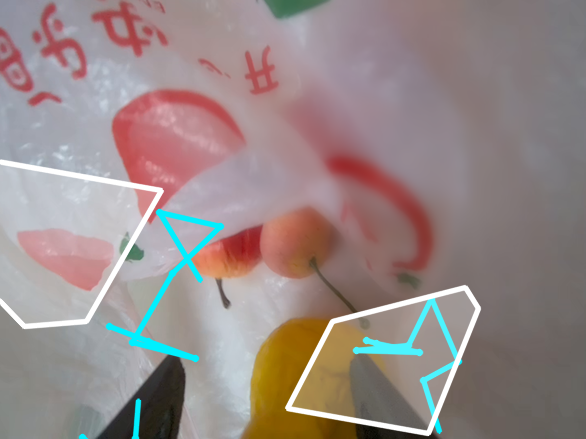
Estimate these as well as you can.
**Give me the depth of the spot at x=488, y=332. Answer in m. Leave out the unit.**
0.121

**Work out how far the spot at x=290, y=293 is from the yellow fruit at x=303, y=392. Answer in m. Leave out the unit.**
0.066

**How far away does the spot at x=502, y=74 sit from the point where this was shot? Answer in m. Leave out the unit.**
0.133

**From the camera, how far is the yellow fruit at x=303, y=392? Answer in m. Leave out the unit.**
0.099

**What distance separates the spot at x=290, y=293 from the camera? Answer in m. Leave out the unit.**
0.163

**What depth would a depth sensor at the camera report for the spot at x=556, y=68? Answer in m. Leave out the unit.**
0.124

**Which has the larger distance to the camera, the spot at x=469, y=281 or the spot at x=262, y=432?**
spot at x=469, y=281

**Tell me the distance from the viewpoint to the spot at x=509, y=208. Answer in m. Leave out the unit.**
0.124

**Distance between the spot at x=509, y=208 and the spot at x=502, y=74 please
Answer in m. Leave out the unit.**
0.058

